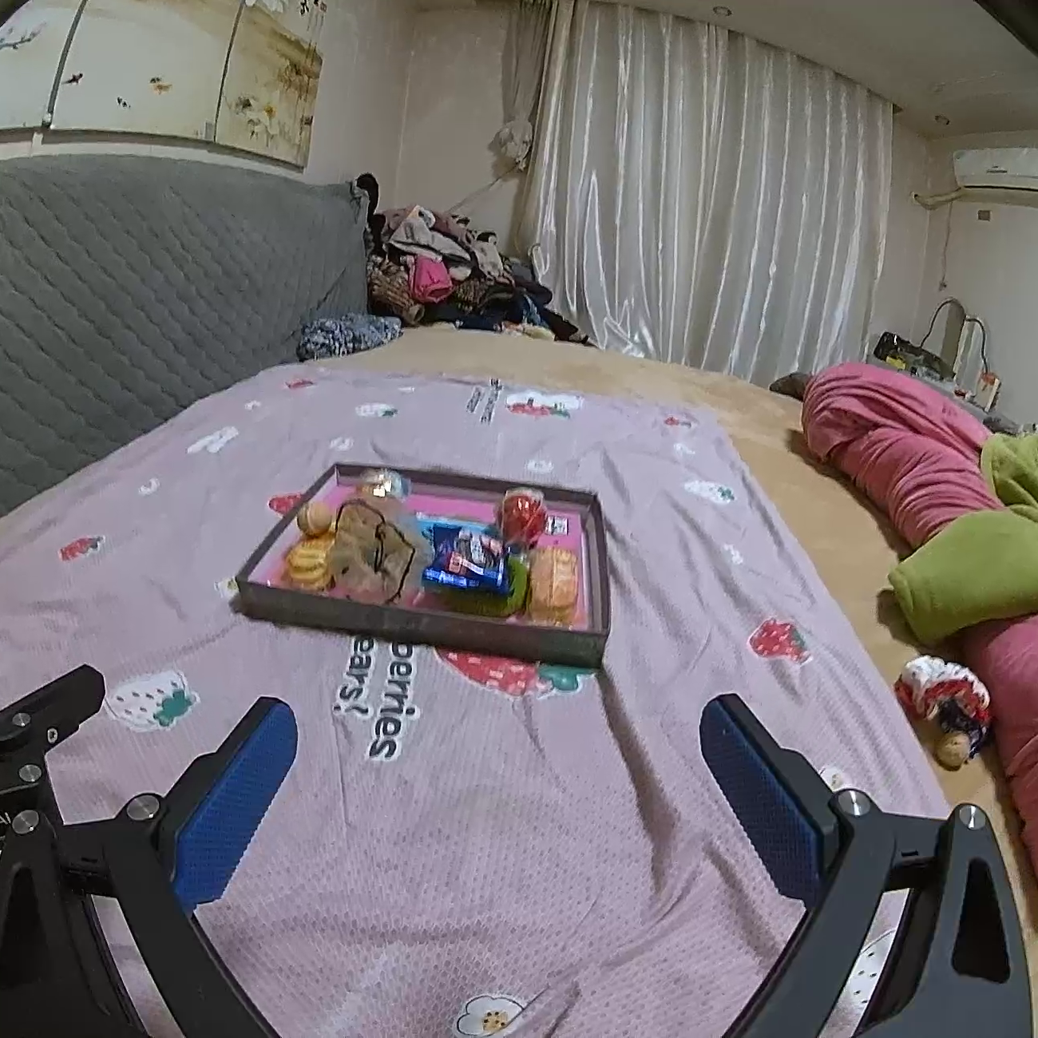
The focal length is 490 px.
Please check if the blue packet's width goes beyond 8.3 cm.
no
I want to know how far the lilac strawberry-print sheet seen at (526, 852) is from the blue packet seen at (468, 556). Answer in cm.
23.1 cm
